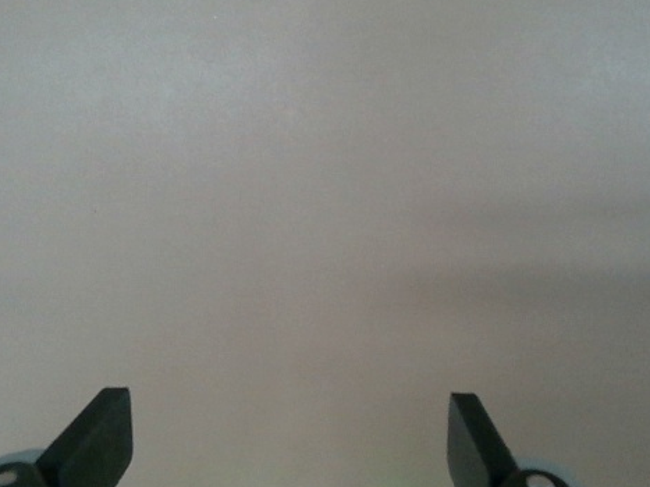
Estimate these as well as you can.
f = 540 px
Point <568, 78> lies at roughly 60.3 centimetres from the camera.
As far as I can tell, point <362, 73> is 60.9 centimetres from the camera.
Looking through the camera, point <615, 425> is about 69.1 centimetres away.
Point <260, 344> lies at a distance from point <469, 61> of about 42.0 centimetres.
Measured from the camera, point <504, 259> is 65.0 centimetres away.
